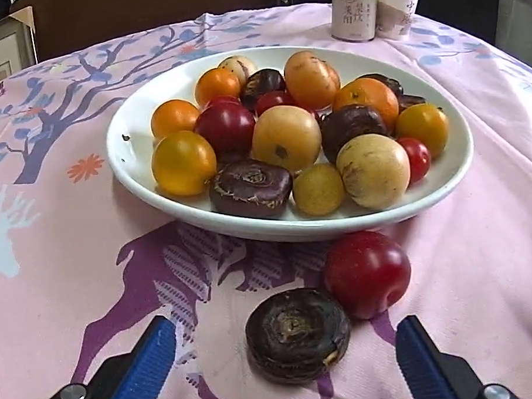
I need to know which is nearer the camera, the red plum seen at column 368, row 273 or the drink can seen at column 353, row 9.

The red plum.

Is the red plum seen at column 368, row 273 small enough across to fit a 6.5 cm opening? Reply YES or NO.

YES.

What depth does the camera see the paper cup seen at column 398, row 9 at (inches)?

17.1 in, roughly.

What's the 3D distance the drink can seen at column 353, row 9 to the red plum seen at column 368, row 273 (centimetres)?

approx 43.6 cm

